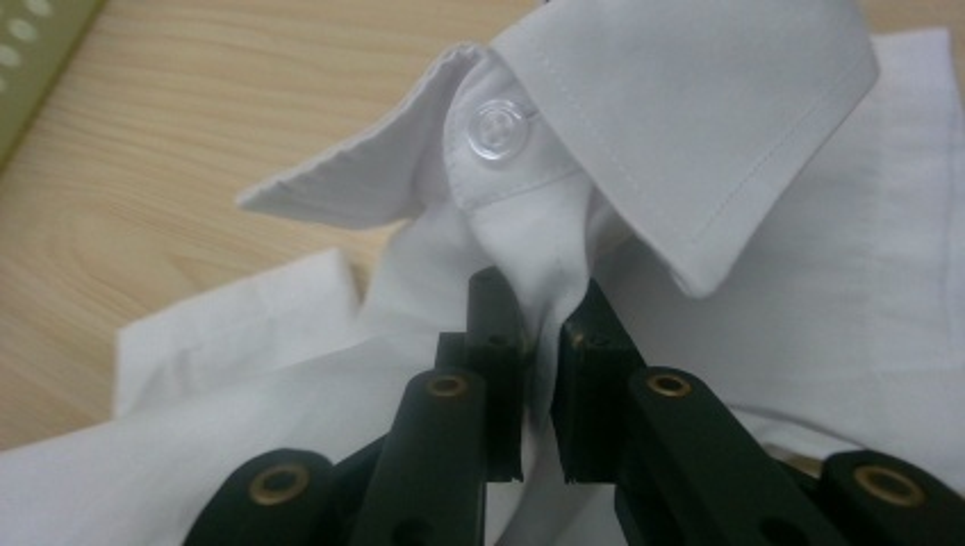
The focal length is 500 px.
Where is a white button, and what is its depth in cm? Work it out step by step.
Location: (497, 123)
Edge pixels: (497, 101), (497, 160)
Size in the image = 160 − 101 = 59 px
Physical size ≈ 1.1 cm
Depth = focal length × physical size / size in the image = 500 × 1.1 / 59 = 9.3 cm
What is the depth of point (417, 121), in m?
0.120
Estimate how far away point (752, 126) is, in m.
0.086
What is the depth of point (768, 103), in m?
0.086
